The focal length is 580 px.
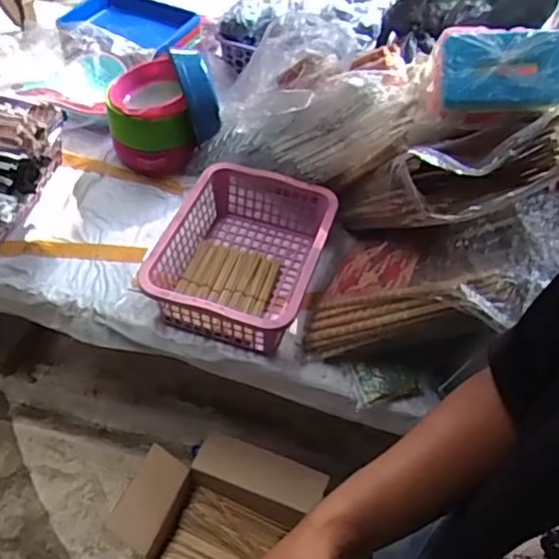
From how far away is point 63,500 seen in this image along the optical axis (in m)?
1.33

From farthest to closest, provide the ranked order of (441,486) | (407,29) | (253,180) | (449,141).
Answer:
1. (407,29)
2. (253,180)
3. (449,141)
4. (441,486)

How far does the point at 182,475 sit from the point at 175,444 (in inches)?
7.21

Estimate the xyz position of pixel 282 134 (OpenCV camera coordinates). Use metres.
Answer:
(0.006, -0.325, 1.298)

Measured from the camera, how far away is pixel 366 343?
1057 mm

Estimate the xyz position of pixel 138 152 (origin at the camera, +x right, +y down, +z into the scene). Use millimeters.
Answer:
(-334, -301, 1371)

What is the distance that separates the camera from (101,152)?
1.50 metres

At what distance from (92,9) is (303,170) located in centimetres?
86.7

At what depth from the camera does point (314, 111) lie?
120.9 centimetres

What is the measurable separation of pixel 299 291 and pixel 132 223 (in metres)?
0.47

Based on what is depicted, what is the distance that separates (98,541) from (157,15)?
1374mm

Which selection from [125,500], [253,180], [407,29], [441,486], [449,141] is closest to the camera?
[441,486]

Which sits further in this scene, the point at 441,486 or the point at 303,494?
the point at 303,494

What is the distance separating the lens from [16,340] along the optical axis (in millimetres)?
1482

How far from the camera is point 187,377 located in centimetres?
146.0

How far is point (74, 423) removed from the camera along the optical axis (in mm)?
1468

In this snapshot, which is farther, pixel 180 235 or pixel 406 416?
pixel 180 235

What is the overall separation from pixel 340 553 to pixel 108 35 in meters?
1.33

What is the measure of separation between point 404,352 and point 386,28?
1.00m

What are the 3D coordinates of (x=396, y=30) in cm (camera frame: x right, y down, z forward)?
(32.0, -68.3, 158.5)

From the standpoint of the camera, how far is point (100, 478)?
53.80 inches

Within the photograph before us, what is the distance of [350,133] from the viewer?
123.7 cm

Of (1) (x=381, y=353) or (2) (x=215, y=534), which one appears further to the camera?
(2) (x=215, y=534)
